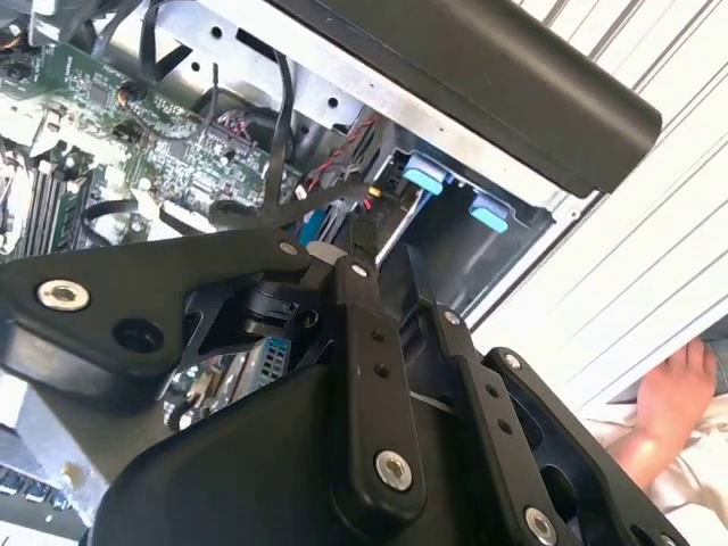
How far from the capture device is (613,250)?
1.217 feet

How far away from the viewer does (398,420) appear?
0.073 metres

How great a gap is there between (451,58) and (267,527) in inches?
5.41

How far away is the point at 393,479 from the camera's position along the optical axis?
0.206 feet

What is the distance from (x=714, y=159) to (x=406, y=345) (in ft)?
1.089

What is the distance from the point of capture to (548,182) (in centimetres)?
16.3

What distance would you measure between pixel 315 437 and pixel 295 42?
0.122 meters

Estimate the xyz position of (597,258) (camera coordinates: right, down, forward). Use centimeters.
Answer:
(19.7, -1.1, 37.6)

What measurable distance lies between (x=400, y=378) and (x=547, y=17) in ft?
0.952

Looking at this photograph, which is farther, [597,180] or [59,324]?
[597,180]

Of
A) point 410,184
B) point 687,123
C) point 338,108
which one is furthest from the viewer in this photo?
point 687,123

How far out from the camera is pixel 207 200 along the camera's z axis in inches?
13.27

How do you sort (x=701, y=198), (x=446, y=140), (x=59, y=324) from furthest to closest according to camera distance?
1. (x=701, y=198)
2. (x=446, y=140)
3. (x=59, y=324)

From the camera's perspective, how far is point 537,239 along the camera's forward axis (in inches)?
7.16

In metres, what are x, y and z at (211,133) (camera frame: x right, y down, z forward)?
(-0.104, -0.095, 0.306)

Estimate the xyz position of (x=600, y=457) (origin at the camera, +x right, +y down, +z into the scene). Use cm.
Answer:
(4.9, 3.8, 9.2)

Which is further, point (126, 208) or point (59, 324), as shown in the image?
point (126, 208)

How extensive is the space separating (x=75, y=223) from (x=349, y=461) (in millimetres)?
364

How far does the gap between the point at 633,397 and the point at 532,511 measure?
2.367 ft

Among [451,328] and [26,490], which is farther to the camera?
[26,490]

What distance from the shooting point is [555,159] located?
6.21 inches

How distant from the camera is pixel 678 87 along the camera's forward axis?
30.0 centimetres

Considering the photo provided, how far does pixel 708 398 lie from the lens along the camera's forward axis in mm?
606
